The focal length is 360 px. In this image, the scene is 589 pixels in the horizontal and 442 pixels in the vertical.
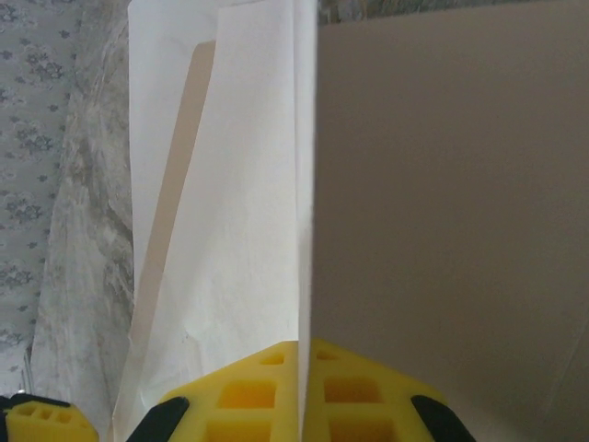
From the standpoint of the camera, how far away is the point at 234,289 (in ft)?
0.58

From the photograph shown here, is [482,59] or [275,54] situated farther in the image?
[275,54]

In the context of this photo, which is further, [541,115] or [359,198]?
[359,198]

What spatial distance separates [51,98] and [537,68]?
676 mm

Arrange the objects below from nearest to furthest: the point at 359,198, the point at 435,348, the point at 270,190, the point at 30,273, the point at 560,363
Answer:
the point at 560,363, the point at 435,348, the point at 359,198, the point at 270,190, the point at 30,273

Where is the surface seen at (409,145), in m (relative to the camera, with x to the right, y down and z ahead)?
(0.036, -0.024, 0.115)

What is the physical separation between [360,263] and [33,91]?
0.64 meters

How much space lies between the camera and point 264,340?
157 millimetres

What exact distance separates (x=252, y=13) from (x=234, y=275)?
0.14 metres

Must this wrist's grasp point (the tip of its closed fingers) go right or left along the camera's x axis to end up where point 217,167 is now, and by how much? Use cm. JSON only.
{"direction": "left", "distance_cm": 4.4}

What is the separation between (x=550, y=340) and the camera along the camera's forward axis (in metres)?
0.08

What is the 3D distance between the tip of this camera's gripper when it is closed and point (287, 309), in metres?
0.06

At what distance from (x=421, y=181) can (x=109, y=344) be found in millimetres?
304

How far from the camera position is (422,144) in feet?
0.36

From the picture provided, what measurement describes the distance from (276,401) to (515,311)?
0.212 feet

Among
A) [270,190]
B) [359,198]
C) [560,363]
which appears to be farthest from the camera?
[270,190]

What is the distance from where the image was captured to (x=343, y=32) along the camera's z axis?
0.14 meters

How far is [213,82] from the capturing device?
0.21 metres

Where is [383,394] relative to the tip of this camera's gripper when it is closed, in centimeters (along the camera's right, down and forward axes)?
(1.5, -0.4, -2.9)

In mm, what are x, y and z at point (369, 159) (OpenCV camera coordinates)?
(26, -21, 125)

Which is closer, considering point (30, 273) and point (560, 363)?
point (560, 363)

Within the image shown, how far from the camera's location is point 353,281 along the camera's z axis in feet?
0.41

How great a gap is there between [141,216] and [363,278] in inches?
8.33

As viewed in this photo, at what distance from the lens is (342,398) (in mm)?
72

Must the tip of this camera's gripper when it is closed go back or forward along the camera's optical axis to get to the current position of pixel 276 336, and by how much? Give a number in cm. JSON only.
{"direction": "forward", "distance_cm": 5.9}

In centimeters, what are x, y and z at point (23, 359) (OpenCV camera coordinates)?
(-48.8, 24.8, 63.8)

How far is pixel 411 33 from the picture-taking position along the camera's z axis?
0.12 metres
